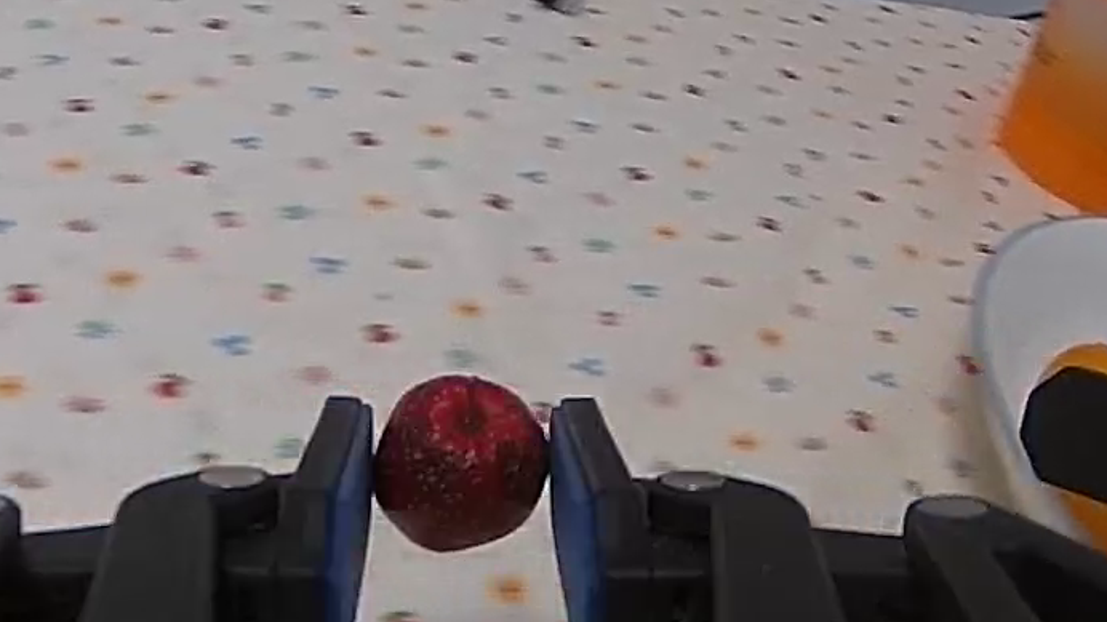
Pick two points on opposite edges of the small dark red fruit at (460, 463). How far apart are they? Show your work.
Real size ~ 2.4 cm
Opposite edges: (460, 374), (460, 552)
Size in pixels = 552 - 374 = 178 px
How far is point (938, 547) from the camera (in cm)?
9.1
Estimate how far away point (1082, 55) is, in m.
0.43
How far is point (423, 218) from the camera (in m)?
0.34
